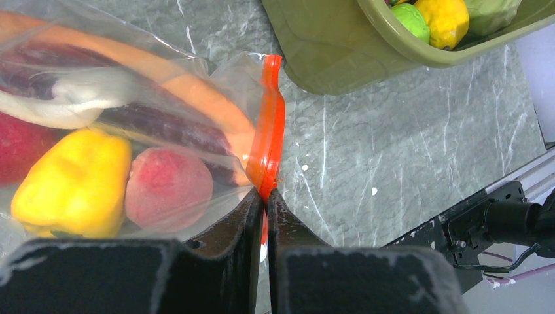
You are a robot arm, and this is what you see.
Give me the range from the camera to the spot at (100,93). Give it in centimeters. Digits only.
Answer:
22.2
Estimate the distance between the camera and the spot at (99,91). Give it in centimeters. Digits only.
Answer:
22.2
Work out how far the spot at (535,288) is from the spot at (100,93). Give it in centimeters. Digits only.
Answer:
69.3
